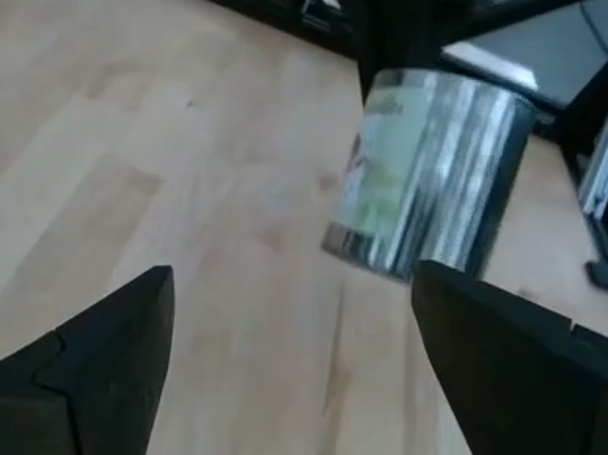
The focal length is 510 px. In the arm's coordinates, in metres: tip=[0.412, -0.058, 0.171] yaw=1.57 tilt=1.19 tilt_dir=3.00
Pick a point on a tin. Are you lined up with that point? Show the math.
Tin: at (428, 171)
Going straight down, the gripper lands: below the picture
Error right in the picture ≈ 0.079 m
Error up in the picture ≈ 0.093 m
Picture right, in the arm's axes = (cos(yaw), sin(yaw)) = (cos(1.57), sin(1.57)) = (0.001, 1.000)
Picture up, in the arm's axes = (-sin(yaw), cos(yaw)) = (-1.000, 0.001)
Move = error right × picture right + error up × picture up = 0.079 × (0.001, 1.000) + 0.093 × (-1.000, 0.001) = (-0.093, 0.079) m
New position = tip + move = (0.412, -0.058) + (-0.093, 0.079) = (0.319, 0.021) m
Distance to move = √((-0.093)² + 0.079²) = 0.122 m
Lined up (within 0.02 m)? 0.122 ≥ 0.02, so no
